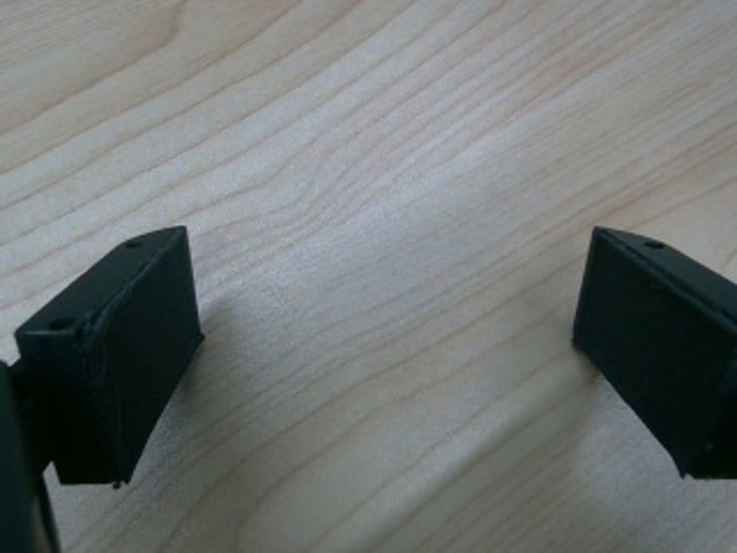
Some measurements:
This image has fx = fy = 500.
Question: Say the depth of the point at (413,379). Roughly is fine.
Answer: 0.10 m

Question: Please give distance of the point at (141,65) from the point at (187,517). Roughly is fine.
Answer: 0.11 m

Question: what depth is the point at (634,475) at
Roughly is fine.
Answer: 0.10 m

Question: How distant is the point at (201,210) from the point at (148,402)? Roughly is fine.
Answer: 0.05 m

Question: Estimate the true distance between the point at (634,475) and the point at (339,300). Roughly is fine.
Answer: 0.07 m

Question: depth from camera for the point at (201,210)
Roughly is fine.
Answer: 0.11 m

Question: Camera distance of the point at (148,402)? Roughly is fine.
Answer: 0.08 m

